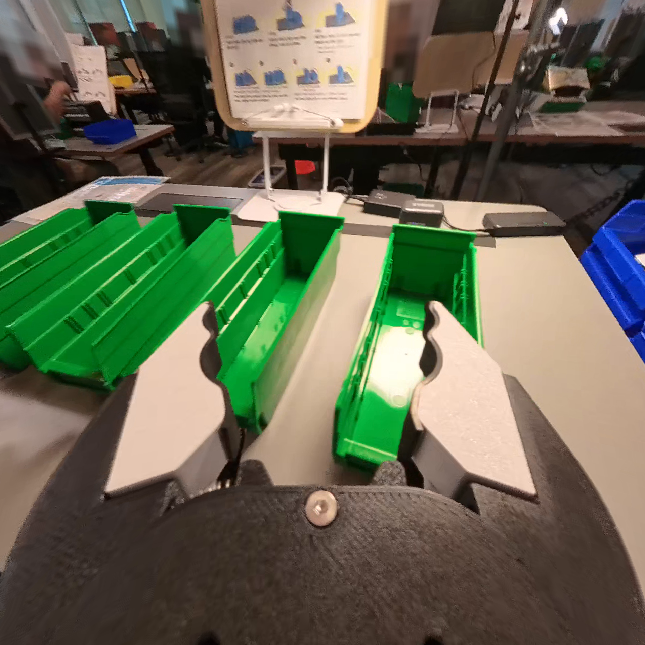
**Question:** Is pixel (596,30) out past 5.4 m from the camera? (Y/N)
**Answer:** N

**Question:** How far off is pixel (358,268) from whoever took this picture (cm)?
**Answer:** 47.2 cm

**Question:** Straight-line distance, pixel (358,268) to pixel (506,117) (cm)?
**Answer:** 41.0 cm

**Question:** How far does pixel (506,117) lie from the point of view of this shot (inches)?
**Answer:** 20.1 in

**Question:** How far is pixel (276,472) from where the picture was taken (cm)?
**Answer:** 26.1 cm

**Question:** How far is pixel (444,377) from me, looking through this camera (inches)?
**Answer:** 3.4 in

